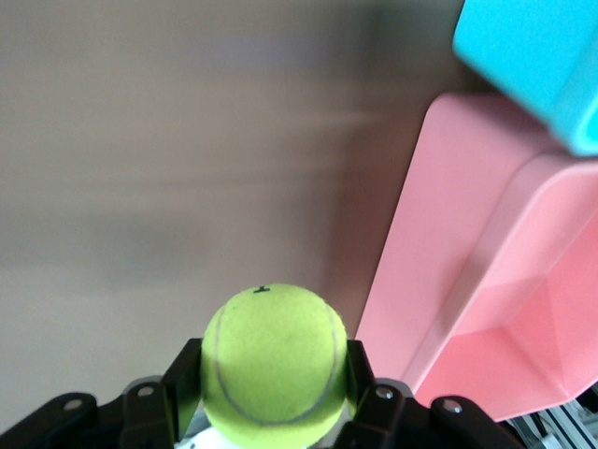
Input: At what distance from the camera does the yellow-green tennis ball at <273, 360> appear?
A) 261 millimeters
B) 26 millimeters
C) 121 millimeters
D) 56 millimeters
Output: C
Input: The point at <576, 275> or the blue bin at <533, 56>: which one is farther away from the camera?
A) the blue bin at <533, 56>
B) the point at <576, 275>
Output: B
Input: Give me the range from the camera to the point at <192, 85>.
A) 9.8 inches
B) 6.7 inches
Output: B
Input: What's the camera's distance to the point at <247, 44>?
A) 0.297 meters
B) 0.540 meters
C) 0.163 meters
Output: C
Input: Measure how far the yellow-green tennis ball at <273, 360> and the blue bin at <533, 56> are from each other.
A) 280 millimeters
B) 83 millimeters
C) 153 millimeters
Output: C
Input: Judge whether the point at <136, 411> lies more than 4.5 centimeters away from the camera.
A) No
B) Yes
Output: B
